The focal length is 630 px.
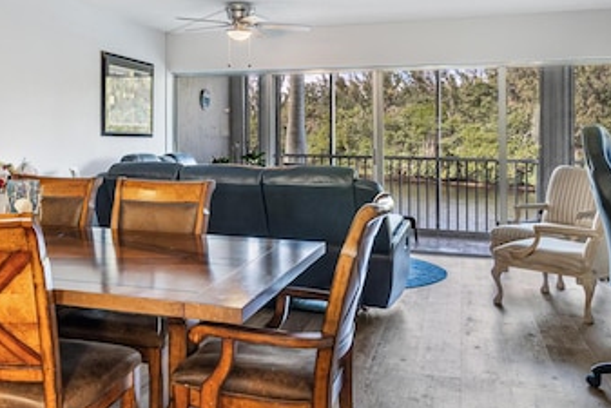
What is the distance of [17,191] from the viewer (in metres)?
2.28

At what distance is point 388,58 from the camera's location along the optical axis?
6.63m

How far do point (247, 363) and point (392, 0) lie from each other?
14.6 ft

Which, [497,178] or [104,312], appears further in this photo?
[497,178]

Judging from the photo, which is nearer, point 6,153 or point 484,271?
point 6,153

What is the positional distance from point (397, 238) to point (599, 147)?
1331 millimetres

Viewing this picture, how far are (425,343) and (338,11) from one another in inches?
138

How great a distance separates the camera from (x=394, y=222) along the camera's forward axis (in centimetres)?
400

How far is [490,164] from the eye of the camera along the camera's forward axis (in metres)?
7.16

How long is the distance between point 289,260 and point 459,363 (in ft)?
5.37

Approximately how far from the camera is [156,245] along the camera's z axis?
7.71 feet

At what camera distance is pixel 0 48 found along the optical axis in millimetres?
4447

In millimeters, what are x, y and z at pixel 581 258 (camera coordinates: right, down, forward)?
(1697, 325, 4310)

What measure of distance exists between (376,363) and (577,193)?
2684mm

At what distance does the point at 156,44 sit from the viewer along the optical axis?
22.6 feet

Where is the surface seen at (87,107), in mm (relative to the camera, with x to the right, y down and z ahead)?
(-2020, -888, 5618)

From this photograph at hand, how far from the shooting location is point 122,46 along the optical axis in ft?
20.3

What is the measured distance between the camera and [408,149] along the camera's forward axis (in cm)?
735

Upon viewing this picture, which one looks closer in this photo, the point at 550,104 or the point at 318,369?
the point at 318,369

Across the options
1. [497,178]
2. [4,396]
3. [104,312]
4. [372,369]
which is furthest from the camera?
[497,178]

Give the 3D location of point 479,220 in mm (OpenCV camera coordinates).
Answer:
(1911, 162, 7511)

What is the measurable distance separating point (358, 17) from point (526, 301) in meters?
3.15

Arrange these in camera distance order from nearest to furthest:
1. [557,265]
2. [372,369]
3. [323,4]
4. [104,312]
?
[104,312], [372,369], [557,265], [323,4]
